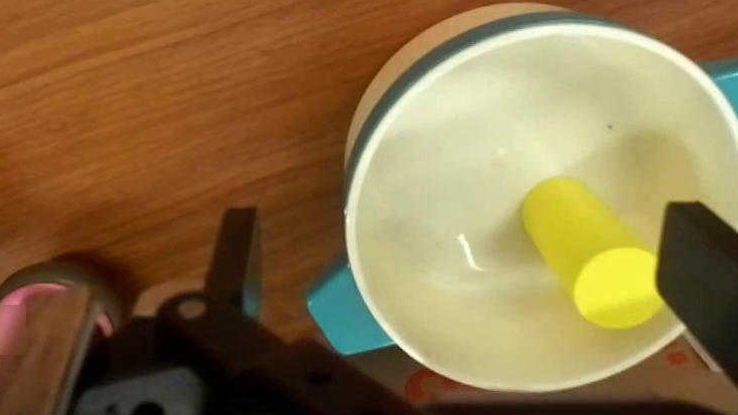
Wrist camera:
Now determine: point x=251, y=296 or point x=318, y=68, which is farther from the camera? point x=318, y=68
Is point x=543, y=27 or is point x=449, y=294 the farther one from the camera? point x=449, y=294
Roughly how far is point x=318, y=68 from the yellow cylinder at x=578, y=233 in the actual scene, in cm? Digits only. 10.8
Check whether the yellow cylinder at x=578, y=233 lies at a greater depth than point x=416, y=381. No.
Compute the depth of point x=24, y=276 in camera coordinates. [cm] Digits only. 26.0
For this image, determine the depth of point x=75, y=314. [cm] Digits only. 10.9
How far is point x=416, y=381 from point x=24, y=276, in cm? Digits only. 16.5
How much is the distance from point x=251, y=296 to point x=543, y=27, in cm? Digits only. 12.3
